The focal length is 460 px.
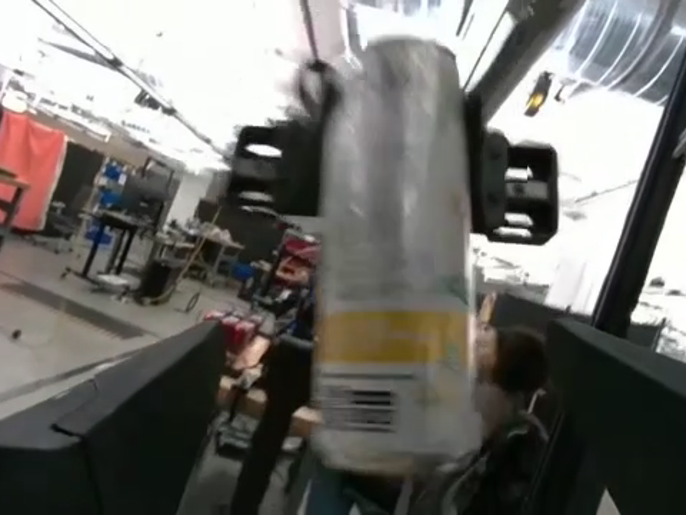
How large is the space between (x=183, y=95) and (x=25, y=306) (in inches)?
114.15

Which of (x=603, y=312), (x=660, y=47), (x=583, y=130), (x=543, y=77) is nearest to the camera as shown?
(x=603, y=312)

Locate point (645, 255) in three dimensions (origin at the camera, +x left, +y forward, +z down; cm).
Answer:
(-36.2, 54.6, -0.3)

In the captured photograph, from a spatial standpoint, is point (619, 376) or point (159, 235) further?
point (159, 235)

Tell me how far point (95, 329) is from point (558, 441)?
4627 mm

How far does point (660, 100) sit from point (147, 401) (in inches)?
123.10

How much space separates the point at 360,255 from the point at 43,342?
4.282m

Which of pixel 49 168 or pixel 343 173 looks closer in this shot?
pixel 343 173

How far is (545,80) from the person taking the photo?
3.492m

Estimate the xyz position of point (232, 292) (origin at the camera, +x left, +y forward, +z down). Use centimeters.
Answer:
(142.9, 600.5, 45.3)

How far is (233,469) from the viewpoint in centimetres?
240.3

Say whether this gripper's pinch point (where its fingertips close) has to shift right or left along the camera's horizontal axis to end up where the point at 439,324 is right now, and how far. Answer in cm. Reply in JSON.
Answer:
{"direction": "right", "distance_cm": 2.1}

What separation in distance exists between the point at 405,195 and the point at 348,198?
21 millimetres

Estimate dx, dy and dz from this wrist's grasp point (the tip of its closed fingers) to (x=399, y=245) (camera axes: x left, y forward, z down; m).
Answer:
(-0.008, 0.048, -0.024)

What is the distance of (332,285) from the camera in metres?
0.165

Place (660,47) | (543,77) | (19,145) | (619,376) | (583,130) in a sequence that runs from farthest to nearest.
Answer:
(19,145)
(583,130)
(543,77)
(660,47)
(619,376)

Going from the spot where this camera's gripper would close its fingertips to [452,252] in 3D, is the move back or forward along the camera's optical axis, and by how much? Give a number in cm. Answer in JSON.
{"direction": "forward", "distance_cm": 5.1}

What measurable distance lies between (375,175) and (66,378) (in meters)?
3.759

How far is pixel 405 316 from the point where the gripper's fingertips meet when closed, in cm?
4.5

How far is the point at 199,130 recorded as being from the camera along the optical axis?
5661mm

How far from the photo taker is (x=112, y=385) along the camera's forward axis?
0.237 ft

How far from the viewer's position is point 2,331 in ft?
11.769

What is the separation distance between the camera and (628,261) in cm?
54.9

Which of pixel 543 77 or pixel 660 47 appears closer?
pixel 660 47

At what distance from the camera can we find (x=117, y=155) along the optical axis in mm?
5618

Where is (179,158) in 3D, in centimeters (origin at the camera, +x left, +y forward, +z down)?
(201.8, 573.3, -122.6)

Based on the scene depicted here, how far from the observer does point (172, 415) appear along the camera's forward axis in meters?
0.081
